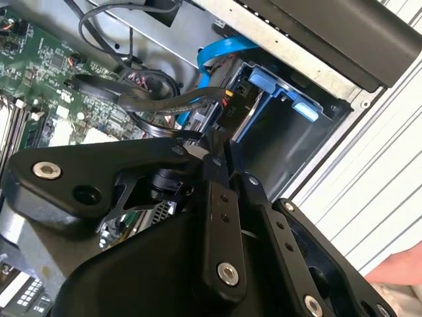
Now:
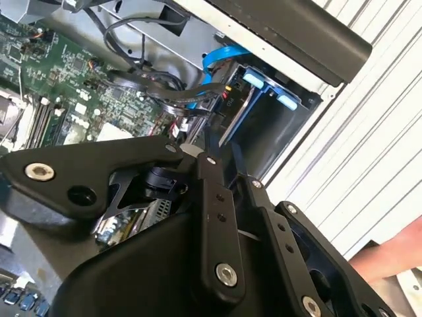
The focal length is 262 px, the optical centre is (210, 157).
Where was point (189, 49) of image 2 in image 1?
[182, 42]
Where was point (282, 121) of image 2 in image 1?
[296, 131]
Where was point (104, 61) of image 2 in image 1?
[87, 58]
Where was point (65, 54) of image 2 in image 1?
[42, 49]
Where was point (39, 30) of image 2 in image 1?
[10, 20]
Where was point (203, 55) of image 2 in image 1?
[198, 50]
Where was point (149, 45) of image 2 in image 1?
[138, 40]
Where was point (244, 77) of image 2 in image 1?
[251, 79]
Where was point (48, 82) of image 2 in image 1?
[24, 81]
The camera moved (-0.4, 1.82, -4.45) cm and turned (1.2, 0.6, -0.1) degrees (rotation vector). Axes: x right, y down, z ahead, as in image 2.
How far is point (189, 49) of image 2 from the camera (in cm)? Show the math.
In image 1: (182, 42)
Lens distortion: small
Without the rotation = (182, 42) rotated by (-1.2, -0.6, 0.1) degrees = (180, 48)
Shift in x = 180 - 189 = -9 px, too small to triangulate
Depth by eye ≈ 25.2 cm
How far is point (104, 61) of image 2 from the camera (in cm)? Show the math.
In image 1: (87, 58)
Lens distortion: small
Without the rotation = (87, 58) rotated by (-1.2, -0.6, 0.1) degrees = (85, 64)
Shift in x = 85 - 104 = -19 px
Pixels from centre = 85 - 210 = -125 px
Depth = (focal length * move right - pixels from centre * move ahead) / shift = (262 * (-0.4) - (-125) * (-4.45)) / (-19) = (-104.8 - 556.25) / (-19) = -661.05 / (-19) = 34.8 cm
